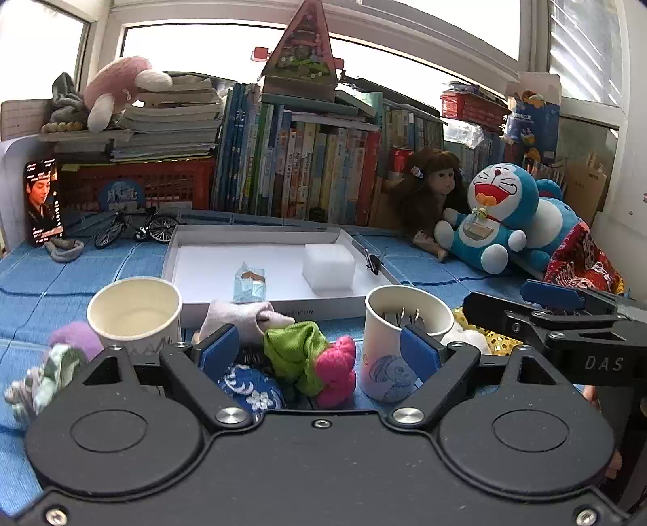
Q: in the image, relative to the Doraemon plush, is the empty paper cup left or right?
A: left
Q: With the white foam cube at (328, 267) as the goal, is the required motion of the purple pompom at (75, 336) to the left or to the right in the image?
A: right
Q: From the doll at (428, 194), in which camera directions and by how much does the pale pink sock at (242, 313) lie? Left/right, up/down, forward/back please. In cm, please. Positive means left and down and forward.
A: (30.7, 18.6, -39.6)
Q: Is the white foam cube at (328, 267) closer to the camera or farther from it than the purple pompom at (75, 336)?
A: farther
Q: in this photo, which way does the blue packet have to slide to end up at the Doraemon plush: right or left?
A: right
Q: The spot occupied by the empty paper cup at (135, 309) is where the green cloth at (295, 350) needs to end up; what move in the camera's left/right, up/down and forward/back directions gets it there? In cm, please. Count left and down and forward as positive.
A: (13.4, -2.9, -1.4)
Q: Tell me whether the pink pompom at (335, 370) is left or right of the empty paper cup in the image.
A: right
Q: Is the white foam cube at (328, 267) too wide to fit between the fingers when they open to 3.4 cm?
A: yes
